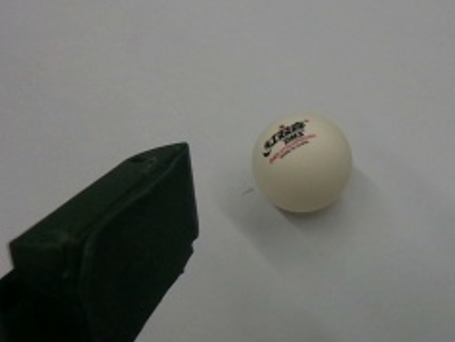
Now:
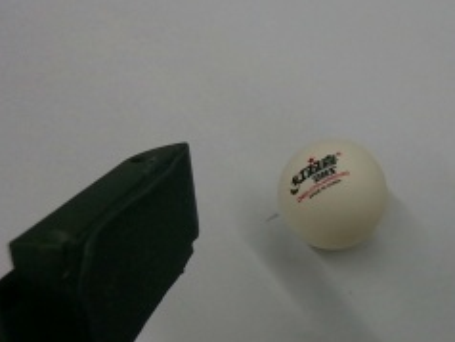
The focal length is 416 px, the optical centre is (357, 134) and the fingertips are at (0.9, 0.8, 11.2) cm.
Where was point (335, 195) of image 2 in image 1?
[303, 157]
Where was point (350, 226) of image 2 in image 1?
[317, 188]
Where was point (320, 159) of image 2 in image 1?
[289, 125]
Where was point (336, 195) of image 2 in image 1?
[304, 156]
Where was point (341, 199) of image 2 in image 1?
[309, 161]
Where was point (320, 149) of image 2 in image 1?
[290, 119]
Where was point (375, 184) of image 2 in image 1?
[340, 150]
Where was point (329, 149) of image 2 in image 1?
[298, 118]
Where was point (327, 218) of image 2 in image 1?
[296, 179]
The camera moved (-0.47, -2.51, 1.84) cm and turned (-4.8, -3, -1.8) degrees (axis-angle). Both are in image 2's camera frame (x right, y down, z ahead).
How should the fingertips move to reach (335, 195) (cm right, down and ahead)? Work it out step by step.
In image 1: (303, 157)
Lens distortion: small
With the camera's turn undone = (303, 157) rotated by (4.8, 3, 1.8) degrees = (325, 121)
Parallax in y = 121 - 195 = -74 px
Pixels from centre = 121 - 134 = -13 px
Depth = (focal length * move down - pixels from centre * move ahead) / parallax = (416 * (-2.51) - (-13) * 1.84) / (-74) = (-1044.16 - (-23.92)) / (-74) = -1020.24 / (-74) = 13.8 cm
Right of the camera = (x - centre x) * depth / focal length = (335 - 357) * 13.8 / 416 = -0.7 cm
Down from the camera = (y - centre y) * depth / focal length = (195 - 134) * 13.8 / 416 = 2.0 cm
From the fingertips = (right, down, depth) - fingertips = (-0.7, 2.0, 13.8) - (0.9, 0.8, 11.2) = (-1.6, 1.2, 2.6) cm
If I closed now, would that point be between the fingertips? no
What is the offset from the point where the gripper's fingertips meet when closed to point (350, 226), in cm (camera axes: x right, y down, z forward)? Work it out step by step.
In image 1: (317, 188)
Lens distortion: small
With the camera's turn undone = (317, 188) rotated by (4.8, 3, 1.8) degrees = (338, 152)
Parallax in y = 152 - 226 = -74 px
Pixels from centre = 152 - 134 = 18 px
Depth = (focal length * move down - pixels from centre * move ahead) / parallax = (416 * (-2.51) - 18 * 1.84) / (-74) = (-1044.16 - 33.12) / (-74) = -1077.28 / (-74) = 14.6 cm
Right of the camera = (x - centre x) * depth / focal length = (350 - 357) * 14.6 / 416 = -0.2 cm
Down from the camera = (y - centre y) * depth / focal length = (226 - 134) * 14.6 / 416 = 3.2 cm
From the fingertips = (right, down, depth) - fingertips = (-0.2, 3.2, 14.6) - (0.9, 0.8, 11.2) = (-1.1, 2.4, 3.4) cm
If I closed now, would that point be between the fingertips? no
